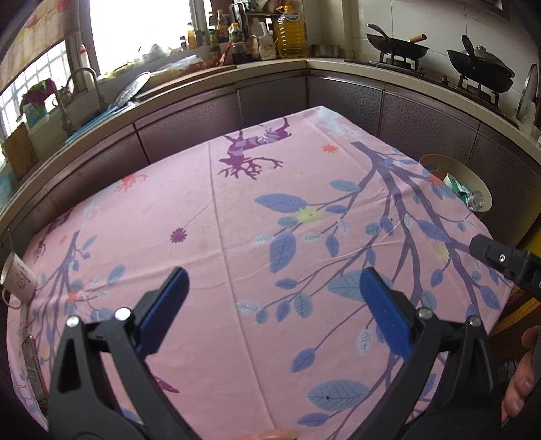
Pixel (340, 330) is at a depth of 16.5 centimetres.
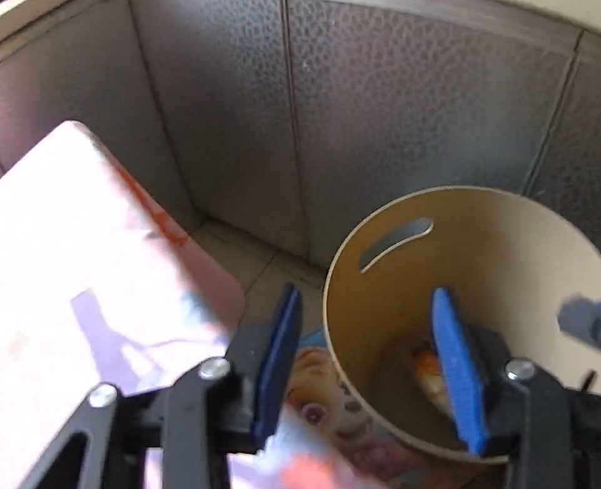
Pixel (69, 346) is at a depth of 19.8 centimetres.
